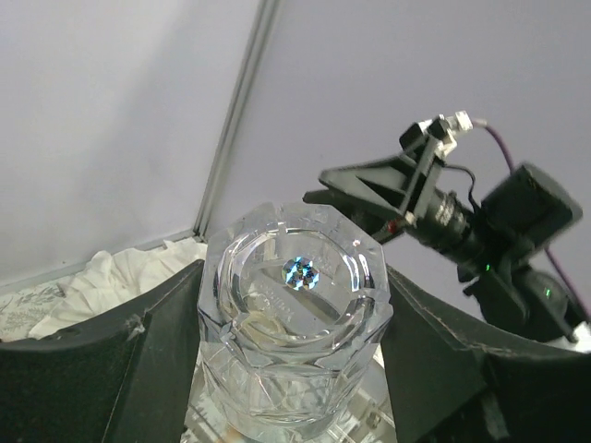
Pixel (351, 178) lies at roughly 13.1 inches from the camera.
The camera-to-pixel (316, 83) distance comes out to 28.6 inches.
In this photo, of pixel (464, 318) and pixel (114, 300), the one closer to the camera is pixel (464, 318).
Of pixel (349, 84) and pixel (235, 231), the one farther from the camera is pixel (349, 84).
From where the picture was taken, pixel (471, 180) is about 23.6 inches away.
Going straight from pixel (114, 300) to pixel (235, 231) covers 25.4 inches.
